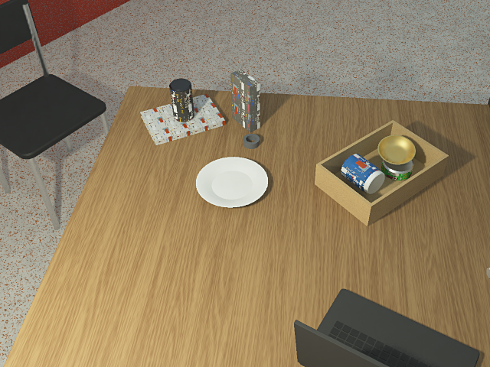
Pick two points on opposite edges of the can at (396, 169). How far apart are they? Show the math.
Physical span ≈ 8.1 cm
Edge pixels: (381, 169), (412, 170)
Apparent span = √((412 − 381)² + (170 − 169)²) = 31 px
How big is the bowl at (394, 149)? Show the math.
Physical span ≈ 9.9 cm
Edge pixels: (378, 149), (415, 149)
Apparent span = 415 − 378 = 37 px
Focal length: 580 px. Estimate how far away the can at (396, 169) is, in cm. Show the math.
Distance from the camera = focal length × physical span / apparent span = 580 × 8.1 / 31 = 151.5 cm
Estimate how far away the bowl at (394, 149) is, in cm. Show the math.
Distance from the camera = focal length × physical span / apparent span = 580 × 9.9 / 37 = 155.2 cm
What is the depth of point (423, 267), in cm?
139.8
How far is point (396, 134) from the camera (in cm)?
168.6
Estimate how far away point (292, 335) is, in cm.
127.5
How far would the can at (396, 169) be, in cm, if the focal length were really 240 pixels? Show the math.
Distance from the camera = focal length × physical span / apparent span = 240 × 8.1 / 31 = 62.7 cm
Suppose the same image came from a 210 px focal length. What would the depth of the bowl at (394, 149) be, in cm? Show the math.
Distance from the camera = focal length × physical span / apparent span = 210 × 9.9 / 37 = 56.2 cm
